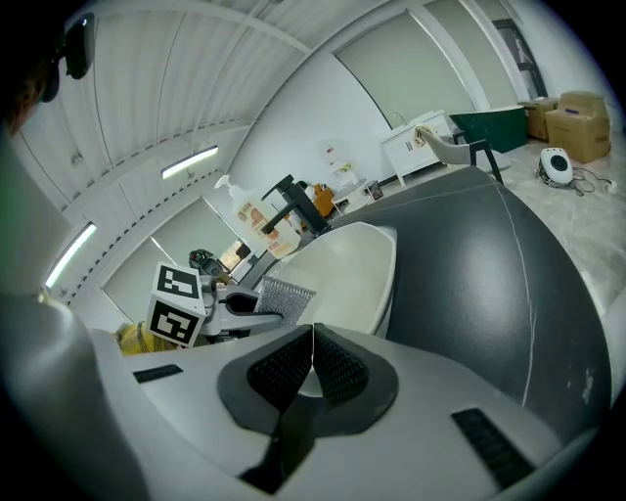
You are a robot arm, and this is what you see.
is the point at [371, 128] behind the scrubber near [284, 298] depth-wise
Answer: yes
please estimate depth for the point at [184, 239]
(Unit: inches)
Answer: 118.9
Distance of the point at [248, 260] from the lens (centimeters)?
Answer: 393.7
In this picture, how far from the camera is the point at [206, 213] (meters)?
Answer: 3.448
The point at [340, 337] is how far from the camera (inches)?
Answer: 2.5
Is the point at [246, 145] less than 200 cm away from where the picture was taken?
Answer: no
